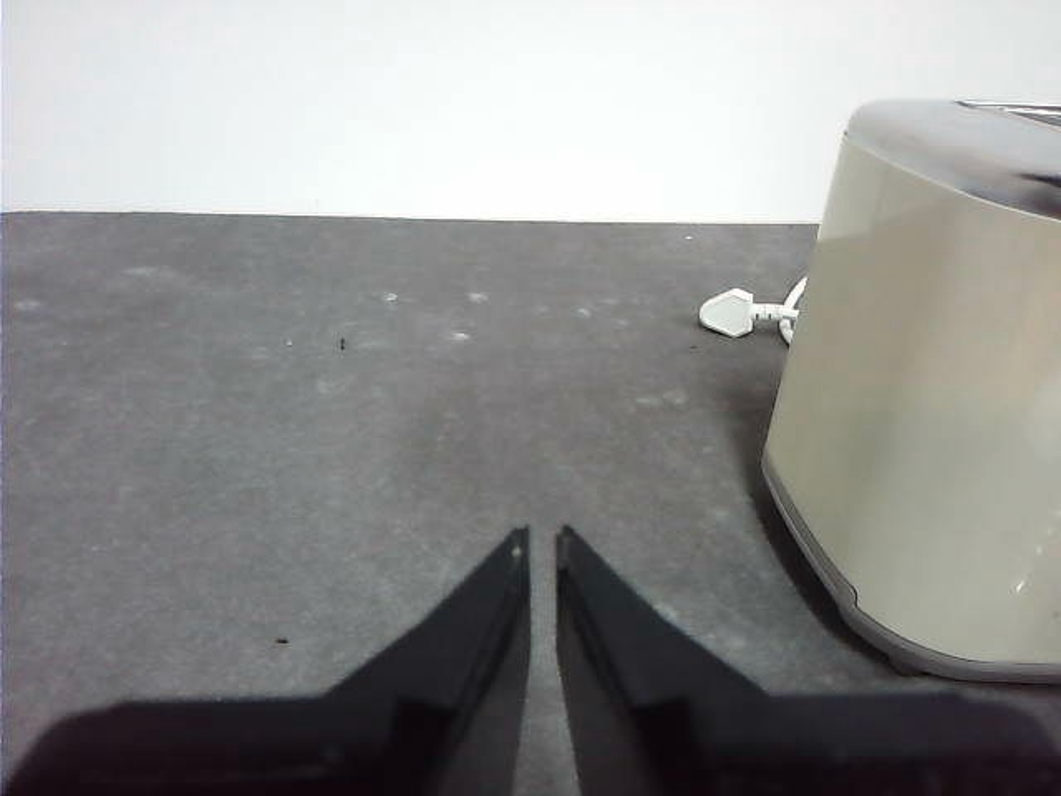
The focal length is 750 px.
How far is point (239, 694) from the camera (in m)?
0.253
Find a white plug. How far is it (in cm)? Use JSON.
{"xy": [730, 309], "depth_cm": 53.3}
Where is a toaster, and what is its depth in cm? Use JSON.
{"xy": [929, 382], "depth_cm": 23.4}
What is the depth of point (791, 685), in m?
0.271
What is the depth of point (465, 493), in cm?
35.6
